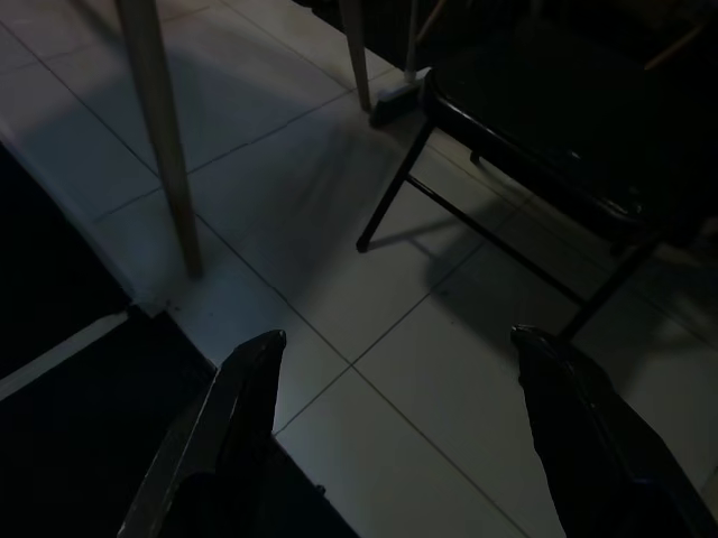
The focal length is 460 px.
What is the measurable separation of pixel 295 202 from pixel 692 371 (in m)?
0.871

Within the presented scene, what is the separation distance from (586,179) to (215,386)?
0.566 meters

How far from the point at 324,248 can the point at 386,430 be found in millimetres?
376

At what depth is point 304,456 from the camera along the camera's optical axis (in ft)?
2.290

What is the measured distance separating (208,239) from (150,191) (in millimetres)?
176

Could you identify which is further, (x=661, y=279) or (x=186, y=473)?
(x=661, y=279)

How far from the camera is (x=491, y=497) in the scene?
27.74 inches

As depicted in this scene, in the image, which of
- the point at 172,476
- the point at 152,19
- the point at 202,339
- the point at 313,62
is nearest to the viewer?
the point at 172,476

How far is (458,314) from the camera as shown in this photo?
884 millimetres

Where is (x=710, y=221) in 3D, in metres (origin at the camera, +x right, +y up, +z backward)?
(0.851, 0.102, -1.081)

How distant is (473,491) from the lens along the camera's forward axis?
70.6cm

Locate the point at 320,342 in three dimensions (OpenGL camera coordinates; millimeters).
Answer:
(-67, -142, -812)

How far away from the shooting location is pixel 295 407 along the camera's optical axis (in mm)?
740

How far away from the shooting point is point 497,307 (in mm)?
904

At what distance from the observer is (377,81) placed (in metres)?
1.283

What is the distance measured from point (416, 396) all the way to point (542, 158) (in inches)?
17.46

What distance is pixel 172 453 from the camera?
69 mm

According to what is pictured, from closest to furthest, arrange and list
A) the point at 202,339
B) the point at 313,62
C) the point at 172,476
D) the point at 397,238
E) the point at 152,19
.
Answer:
the point at 172,476, the point at 152,19, the point at 202,339, the point at 397,238, the point at 313,62

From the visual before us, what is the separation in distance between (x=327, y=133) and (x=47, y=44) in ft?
2.548

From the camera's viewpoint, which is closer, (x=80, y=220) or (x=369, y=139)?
(x=80, y=220)

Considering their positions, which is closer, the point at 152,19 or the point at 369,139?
the point at 152,19

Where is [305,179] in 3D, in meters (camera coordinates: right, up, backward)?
(-0.118, 0.190, -1.023)

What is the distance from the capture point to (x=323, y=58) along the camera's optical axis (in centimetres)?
129.5
